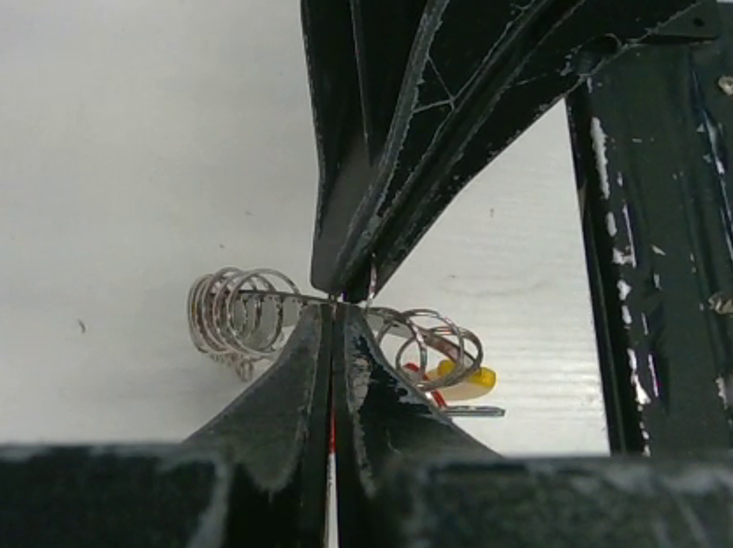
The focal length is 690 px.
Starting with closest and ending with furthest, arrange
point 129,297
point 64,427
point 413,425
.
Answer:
point 413,425
point 64,427
point 129,297

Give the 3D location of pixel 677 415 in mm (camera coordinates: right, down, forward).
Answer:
(134, 61, 304)

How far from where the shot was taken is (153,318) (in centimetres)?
29.8

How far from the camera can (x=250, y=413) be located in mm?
89

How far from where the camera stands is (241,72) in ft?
1.14

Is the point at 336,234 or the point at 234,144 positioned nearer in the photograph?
the point at 336,234

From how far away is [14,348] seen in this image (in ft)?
0.94

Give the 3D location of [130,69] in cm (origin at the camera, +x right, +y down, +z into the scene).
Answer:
(-12.1, -10.6, 34.3)

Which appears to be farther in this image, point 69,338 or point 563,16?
point 69,338

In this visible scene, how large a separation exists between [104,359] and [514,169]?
0.696 ft

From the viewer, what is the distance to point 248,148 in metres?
0.33

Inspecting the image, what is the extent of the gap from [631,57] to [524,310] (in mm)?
164

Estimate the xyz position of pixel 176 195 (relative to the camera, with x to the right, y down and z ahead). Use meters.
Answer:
(-0.090, -0.037, 0.319)

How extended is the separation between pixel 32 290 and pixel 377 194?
216 mm

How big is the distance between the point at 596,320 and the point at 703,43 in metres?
0.18

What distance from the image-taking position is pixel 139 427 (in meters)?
0.28

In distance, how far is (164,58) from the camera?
34.7 centimetres

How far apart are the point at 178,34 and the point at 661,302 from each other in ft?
0.91

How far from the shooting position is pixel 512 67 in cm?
12.5

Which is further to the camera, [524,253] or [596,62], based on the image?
[524,253]

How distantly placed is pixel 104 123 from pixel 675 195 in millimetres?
286

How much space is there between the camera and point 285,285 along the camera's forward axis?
1.011 ft

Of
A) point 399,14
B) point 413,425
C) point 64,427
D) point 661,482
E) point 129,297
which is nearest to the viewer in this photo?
point 661,482
